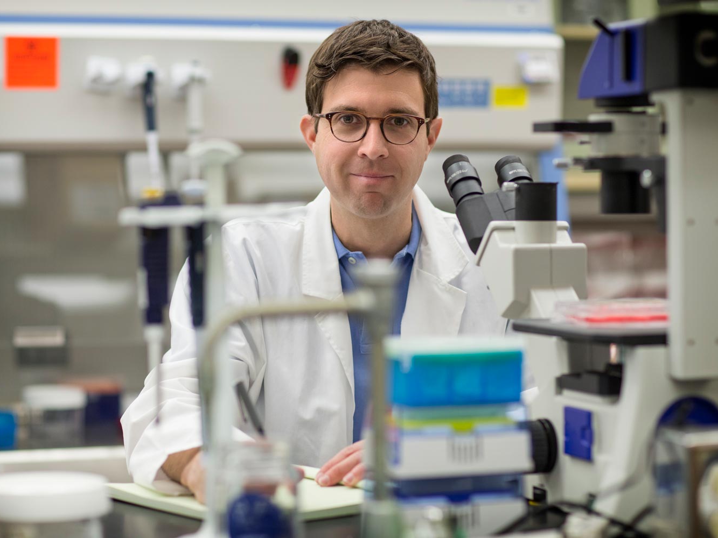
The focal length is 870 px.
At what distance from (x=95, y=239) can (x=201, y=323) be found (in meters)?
1.60

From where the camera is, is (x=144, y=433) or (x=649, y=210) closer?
(x=649, y=210)

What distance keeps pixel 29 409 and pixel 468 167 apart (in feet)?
4.50

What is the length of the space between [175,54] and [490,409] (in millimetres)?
1553

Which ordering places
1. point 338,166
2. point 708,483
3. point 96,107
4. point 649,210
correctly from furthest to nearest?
point 96,107, point 338,166, point 649,210, point 708,483

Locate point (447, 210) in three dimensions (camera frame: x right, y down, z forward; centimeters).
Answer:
(27, -18, 267)

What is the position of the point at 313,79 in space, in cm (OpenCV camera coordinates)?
(-9, -40, 183)

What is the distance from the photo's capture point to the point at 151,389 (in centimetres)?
141

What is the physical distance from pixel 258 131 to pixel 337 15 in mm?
392

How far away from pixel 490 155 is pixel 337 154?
91 centimetres

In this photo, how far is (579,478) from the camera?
1.10 m

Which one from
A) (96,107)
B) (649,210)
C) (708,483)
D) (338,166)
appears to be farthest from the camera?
(96,107)

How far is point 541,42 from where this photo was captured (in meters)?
2.38

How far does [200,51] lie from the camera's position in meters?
2.19

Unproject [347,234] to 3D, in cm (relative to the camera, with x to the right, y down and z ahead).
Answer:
(-3, -8, 193)

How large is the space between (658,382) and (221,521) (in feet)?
1.71

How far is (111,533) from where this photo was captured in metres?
1.08

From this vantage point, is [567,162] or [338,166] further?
[338,166]

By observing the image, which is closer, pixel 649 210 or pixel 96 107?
pixel 649 210

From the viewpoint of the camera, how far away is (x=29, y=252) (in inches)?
92.6

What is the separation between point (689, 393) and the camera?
3.39 ft

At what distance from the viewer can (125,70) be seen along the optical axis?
212 cm

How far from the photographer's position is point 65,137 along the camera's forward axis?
214cm
